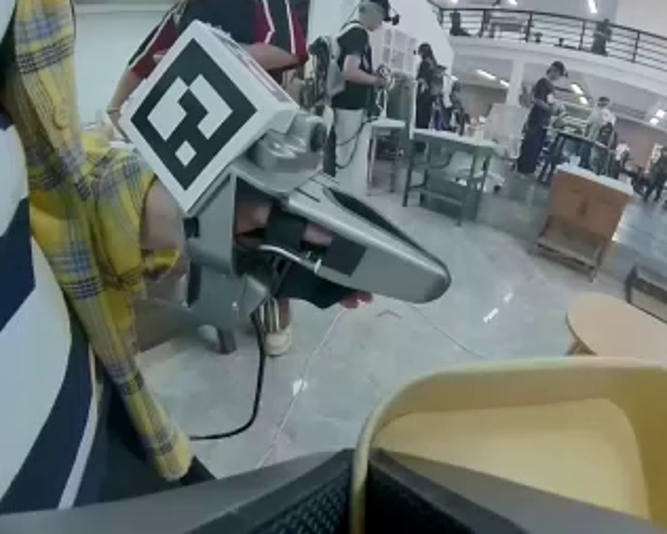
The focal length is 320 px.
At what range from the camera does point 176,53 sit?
0.453 feet

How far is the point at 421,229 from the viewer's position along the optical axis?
250.3 cm

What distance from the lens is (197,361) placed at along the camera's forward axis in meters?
1.19

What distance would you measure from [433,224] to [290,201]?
2.60 m

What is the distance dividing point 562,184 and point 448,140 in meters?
1.05

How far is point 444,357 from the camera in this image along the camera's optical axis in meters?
1.28

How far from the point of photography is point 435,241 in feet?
7.60

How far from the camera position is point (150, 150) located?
0.499ft

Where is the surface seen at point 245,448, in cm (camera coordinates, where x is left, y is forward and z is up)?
(28.7, 90.0, -56.3)

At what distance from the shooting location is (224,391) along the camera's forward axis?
1.08 meters

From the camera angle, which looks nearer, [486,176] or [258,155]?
[258,155]

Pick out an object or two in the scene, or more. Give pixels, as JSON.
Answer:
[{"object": "yellow container", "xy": [554, 465]}]

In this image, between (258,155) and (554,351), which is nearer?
(258,155)

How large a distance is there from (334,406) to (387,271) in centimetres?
100.4

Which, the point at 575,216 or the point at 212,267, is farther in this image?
the point at 575,216

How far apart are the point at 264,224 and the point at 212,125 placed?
56 millimetres

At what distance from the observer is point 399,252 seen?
0.546 feet

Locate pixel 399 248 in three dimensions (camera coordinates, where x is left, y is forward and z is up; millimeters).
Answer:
(-36, 171, 11)
